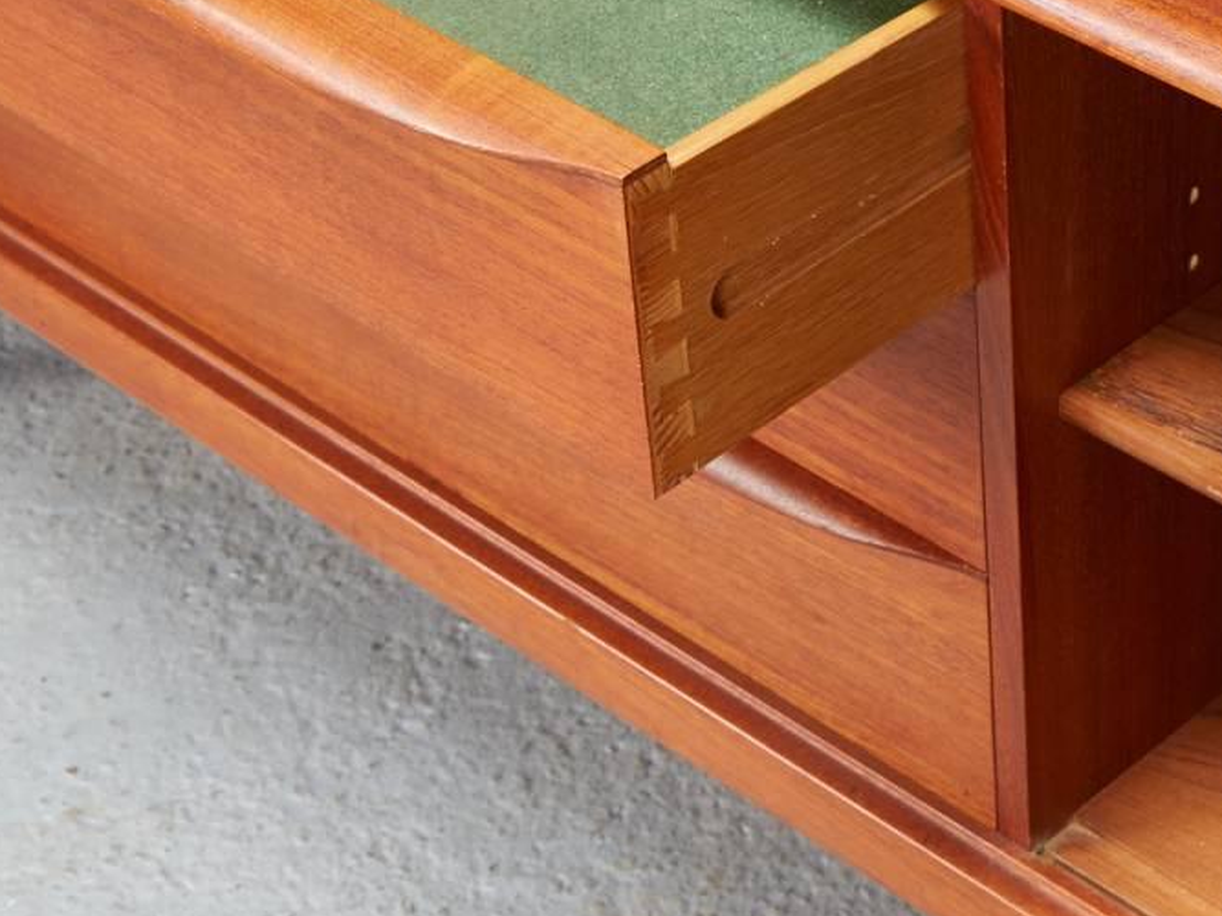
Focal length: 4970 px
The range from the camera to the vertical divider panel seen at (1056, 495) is 6.9 feet.
